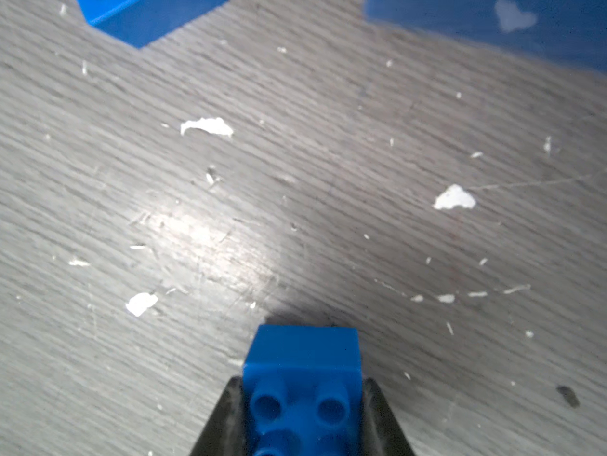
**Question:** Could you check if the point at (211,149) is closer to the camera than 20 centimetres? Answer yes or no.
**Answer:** Yes

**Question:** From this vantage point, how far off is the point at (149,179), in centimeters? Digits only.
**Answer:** 10.3

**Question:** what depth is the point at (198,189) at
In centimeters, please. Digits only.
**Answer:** 10.1

